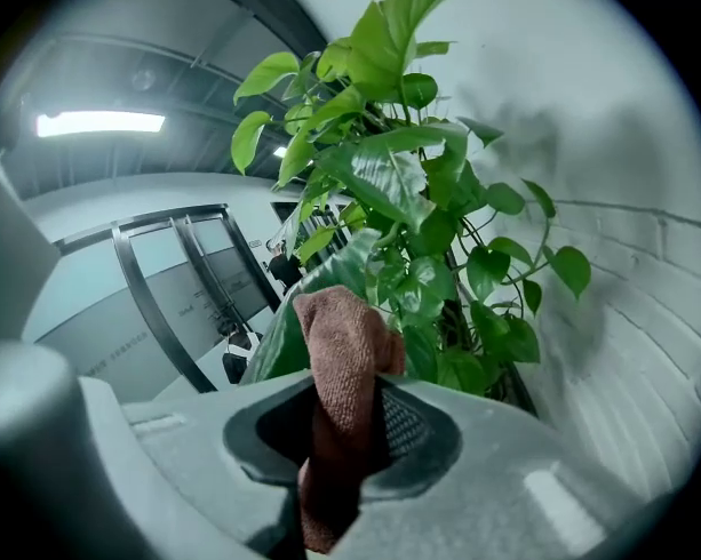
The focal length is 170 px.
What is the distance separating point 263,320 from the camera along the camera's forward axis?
2.359 meters

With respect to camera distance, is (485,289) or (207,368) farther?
(207,368)

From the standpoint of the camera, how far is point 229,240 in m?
2.282

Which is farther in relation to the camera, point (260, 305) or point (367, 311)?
point (260, 305)

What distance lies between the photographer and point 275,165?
303.0cm

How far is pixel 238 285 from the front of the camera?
2.199 metres

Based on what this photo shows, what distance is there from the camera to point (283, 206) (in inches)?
138.88

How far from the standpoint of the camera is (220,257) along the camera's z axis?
6.798 feet

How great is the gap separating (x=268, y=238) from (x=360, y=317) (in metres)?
3.290

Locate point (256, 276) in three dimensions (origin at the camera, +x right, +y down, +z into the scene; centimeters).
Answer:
(-146.8, -6.8, 250.9)

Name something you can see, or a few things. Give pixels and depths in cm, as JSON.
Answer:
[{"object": "brown cloth", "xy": [339, 345], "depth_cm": 8.6}]

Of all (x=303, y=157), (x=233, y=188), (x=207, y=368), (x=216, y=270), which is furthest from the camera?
(x=233, y=188)

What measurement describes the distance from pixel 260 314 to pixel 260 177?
114.64 inches

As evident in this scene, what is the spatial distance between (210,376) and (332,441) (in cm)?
228.3

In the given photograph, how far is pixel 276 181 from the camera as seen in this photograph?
3563mm

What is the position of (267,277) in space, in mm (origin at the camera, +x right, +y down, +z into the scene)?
(-1348, -50, 2629)

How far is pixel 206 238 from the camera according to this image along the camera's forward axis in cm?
196.2

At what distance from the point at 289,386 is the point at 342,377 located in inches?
1.05
